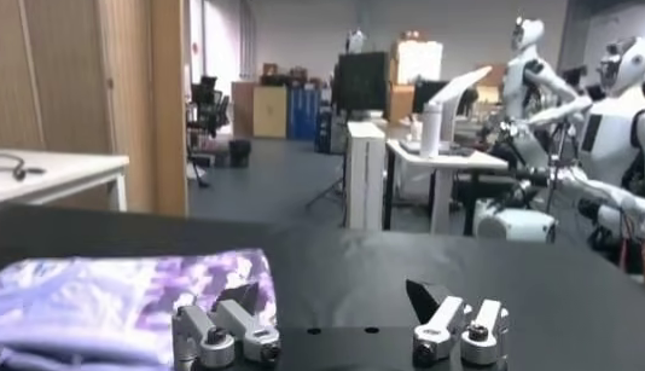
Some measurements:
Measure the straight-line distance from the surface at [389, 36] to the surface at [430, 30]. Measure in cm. 67.9 cm
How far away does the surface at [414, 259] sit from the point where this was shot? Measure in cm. 58.8 cm
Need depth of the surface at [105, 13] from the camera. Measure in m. 1.896 m
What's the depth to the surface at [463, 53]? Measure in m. 6.741 m
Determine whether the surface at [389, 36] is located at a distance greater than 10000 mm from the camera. no
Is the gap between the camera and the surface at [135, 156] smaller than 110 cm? no
